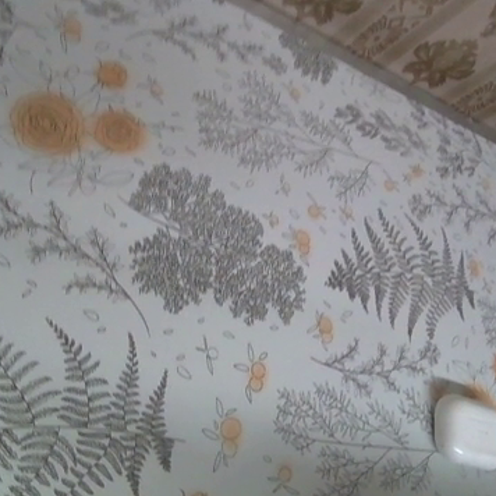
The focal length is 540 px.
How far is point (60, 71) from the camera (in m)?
0.321
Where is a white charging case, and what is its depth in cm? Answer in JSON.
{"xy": [468, 428], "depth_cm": 36.7}
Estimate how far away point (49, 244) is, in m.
0.283
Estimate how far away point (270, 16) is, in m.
0.445
